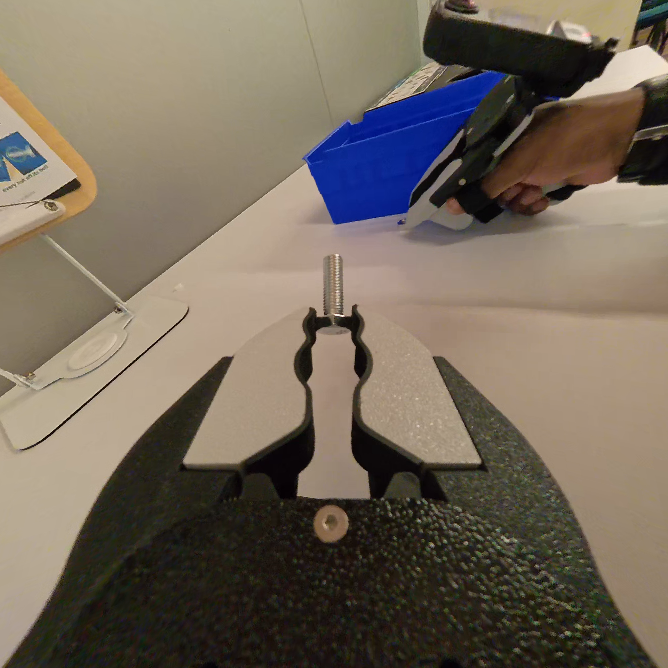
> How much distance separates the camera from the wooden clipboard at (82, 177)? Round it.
36 centimeters.
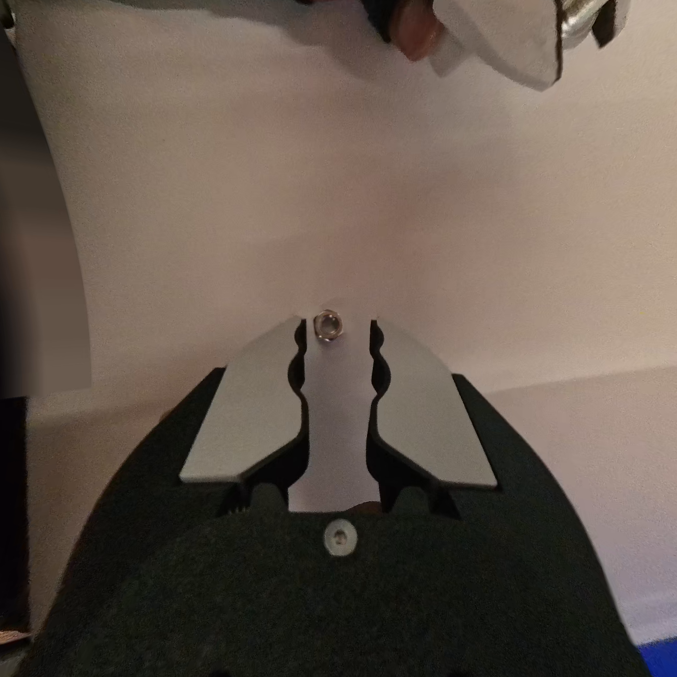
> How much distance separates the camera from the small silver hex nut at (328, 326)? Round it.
16 centimeters.
